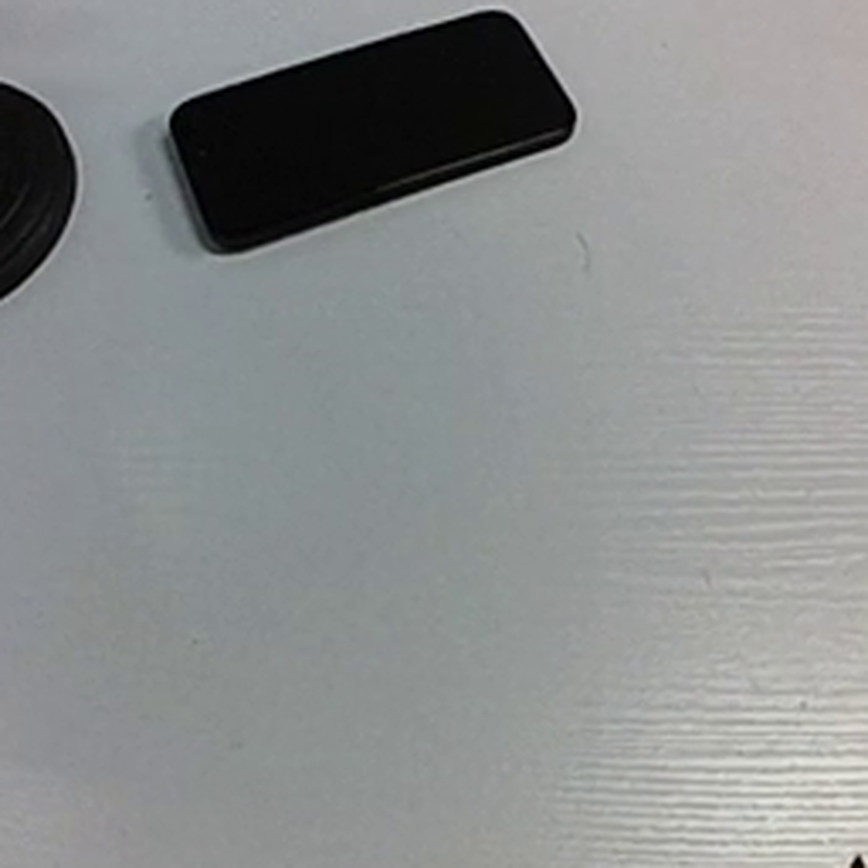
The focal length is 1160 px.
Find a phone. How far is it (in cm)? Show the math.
Position in the image: (313, 144)
Endpoints: (189, 184), (546, 65)
Size in the image = √((546 − 189)² + (184 − 65)²) = 376 px
Actual size ≈ 14.6 cm
Depth = focal length × actual size / size in the image = 1160 × 14.6 / 376 = 45.0 cm
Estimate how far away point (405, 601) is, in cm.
34.9
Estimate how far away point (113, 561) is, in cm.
36.1
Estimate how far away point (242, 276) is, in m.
0.409
